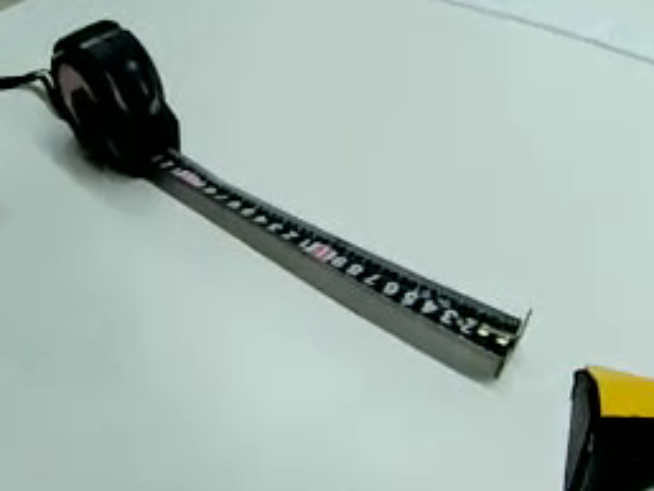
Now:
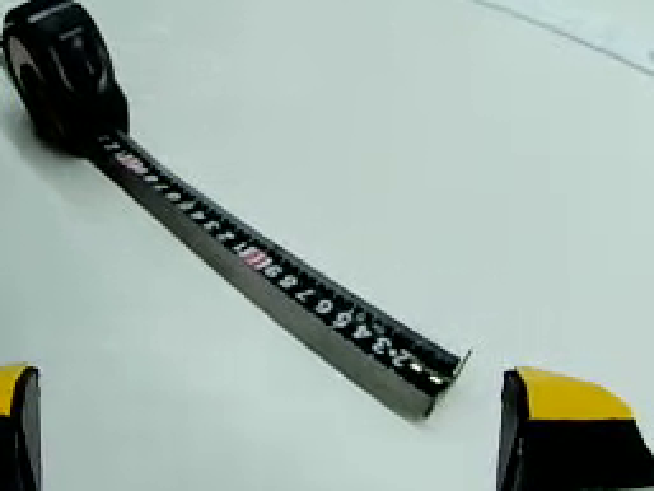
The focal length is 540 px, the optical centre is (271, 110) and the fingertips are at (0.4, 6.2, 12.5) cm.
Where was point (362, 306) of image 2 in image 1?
[427, 284]
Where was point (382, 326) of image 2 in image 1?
[448, 300]
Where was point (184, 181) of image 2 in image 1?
[242, 191]
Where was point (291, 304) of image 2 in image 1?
[358, 288]
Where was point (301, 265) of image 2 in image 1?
[366, 255]
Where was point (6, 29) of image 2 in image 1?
[55, 58]
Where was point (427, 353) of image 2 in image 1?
[491, 319]
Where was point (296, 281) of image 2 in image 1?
[362, 268]
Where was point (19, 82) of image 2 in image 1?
[67, 110]
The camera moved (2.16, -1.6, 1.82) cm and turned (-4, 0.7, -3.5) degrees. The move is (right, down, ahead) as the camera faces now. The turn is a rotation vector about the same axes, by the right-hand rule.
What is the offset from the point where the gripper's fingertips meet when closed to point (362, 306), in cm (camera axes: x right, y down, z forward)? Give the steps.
Match in image 1: (427, 284)
Lens distortion: large, but it has little effect on this depth
Without the rotation = (427, 284) rotated by (4, -0.7, 3.5) degrees = (407, 251)
Shift in y = 251 - 306 = -55 px
Pixels from centre = 251 - 110 = 141 px
Depth = (focal length · move down - pixels from centre · move ahead) / shift = (540 · (-1.6) - 141 · 1.82) / (-55) = (-864 - 256.62) / (-55) = -1120.62 / (-55) = 20.4 cm
Right of the camera ≈ 3.6 cm
Down from the camera ≈ 7.8 cm
Offset = (right, down, depth) - fingertips = (3.6, 7.8, 20.4) - (0.4, 6.2, 12.5) = (3.2, 1.6, 7.9) cm
Between the fingers? no
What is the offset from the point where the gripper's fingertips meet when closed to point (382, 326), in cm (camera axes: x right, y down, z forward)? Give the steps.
Match in image 1: (448, 300)
Lens distortion: large, but it has little effect on this depth
Without the rotation = (448, 300) rotated by (4, -0.7, 3.5) degrees = (426, 268)
Shift in y = 268 - 326 = -58 px
Pixels from centre = 268 - 110 = 158 px
Depth = (focal length · move down - pixels from centre · move ahead) / shift = (540 · (-1.6) - 158 · 1.82) / (-58) = (-864 - 287.56) / (-58) = -1151.56 / (-58) = 19.9 cm
Right of the camera ≈ 4.4 cm
Down from the camera ≈ 8.5 cm
Offset = (right, down, depth) - fingertips = (4.4, 8.5, 19.9) - (0.4, 6.2, 12.5) = (4.0, 2.3, 7.4) cm
Between the fingers? no
